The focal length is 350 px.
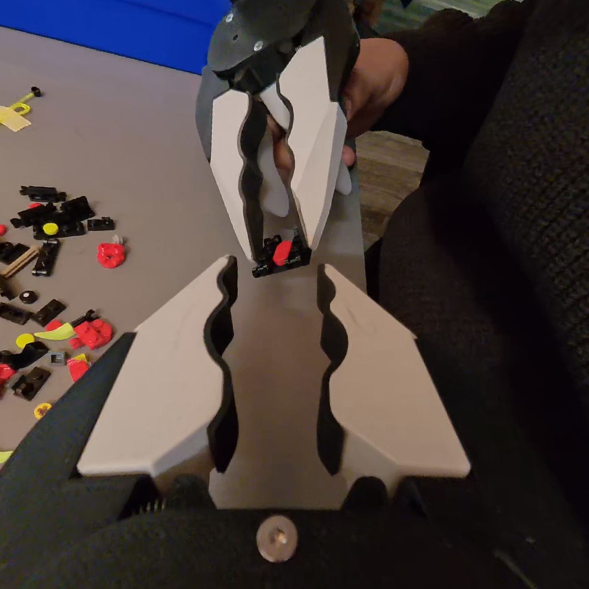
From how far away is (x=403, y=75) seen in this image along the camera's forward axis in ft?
0.847

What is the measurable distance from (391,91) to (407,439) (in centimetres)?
25.9

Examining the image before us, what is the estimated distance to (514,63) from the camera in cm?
17.8

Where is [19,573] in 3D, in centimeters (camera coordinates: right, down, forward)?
(-3.9, 4.0, 4.8)

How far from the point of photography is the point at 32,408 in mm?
168

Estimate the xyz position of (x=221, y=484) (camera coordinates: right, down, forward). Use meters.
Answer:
(-0.037, 0.095, 0.172)

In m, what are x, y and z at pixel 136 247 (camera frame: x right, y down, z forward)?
(-0.108, -0.032, 0.237)

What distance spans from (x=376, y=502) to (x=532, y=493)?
0.027m

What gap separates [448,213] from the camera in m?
0.246

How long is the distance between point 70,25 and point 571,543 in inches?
19.13

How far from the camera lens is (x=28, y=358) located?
0.177 m

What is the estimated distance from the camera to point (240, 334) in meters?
0.221

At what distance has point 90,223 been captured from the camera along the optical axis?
0.758ft

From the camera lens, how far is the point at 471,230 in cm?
22.3

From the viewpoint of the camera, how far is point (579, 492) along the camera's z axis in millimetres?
129

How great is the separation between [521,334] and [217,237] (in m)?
0.198
